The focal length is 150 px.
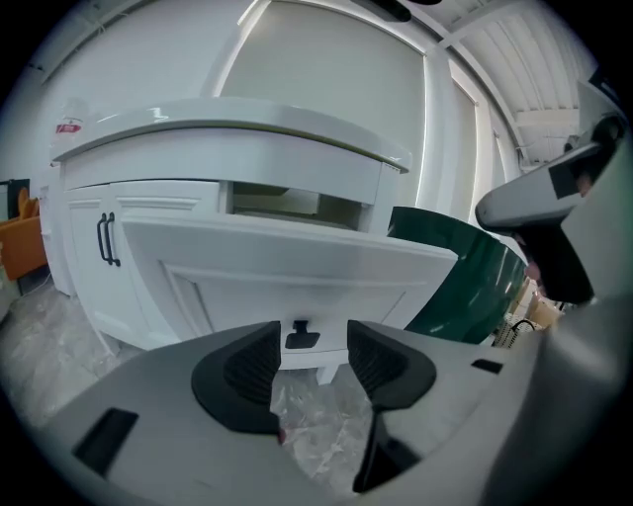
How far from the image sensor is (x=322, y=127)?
0.687 feet

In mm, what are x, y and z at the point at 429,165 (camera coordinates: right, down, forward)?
(918, -690, 940)

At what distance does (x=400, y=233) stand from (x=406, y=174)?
835mm

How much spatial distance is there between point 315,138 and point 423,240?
37.4cm

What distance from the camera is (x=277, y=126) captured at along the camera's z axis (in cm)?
19.2

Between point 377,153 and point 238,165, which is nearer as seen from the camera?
point 238,165

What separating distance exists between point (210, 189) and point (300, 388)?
689 mm

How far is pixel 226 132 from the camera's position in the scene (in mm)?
185

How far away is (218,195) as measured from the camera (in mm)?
217

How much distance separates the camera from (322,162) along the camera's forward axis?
9.39 inches

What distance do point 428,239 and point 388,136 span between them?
94.4 cm

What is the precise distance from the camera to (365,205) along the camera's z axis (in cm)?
29.7

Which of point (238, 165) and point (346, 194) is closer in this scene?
point (238, 165)

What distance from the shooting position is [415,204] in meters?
1.074

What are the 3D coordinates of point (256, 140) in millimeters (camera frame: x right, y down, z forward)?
(-97, -180, 203)

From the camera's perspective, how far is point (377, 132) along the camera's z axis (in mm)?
821

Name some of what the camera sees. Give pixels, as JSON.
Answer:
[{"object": "handle", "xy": [302, 339]}, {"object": "sink", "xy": [227, 113]}]

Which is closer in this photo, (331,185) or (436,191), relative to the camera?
(331,185)
